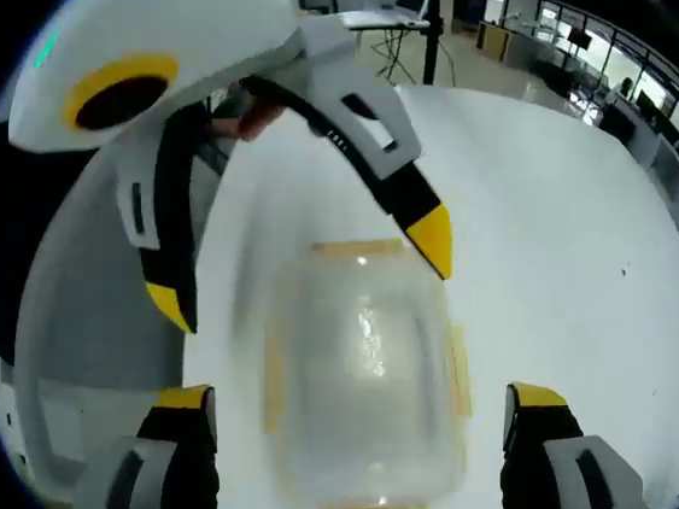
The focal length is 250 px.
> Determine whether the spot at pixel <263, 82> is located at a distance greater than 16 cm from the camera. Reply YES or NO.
NO.
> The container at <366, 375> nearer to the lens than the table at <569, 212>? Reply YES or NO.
YES.
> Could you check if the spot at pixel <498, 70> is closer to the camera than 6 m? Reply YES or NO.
YES.
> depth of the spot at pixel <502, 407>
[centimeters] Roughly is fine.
16
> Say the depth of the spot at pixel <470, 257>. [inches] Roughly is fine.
9
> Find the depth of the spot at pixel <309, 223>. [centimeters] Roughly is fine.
28
